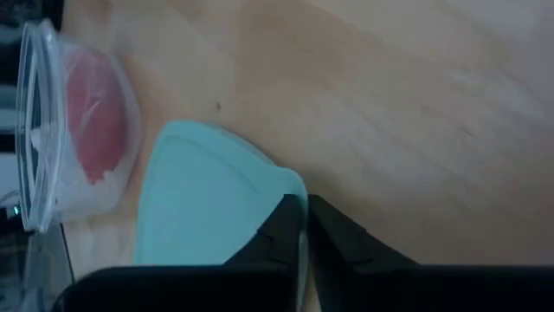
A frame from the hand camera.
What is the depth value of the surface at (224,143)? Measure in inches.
It's about 5.5 inches away.
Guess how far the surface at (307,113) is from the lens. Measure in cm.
Roughly 11.2 centimeters.
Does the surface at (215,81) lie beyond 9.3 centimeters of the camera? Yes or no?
Yes.
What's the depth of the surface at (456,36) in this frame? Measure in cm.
The depth is 7.8 centimeters.
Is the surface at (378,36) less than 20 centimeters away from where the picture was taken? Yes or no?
Yes.
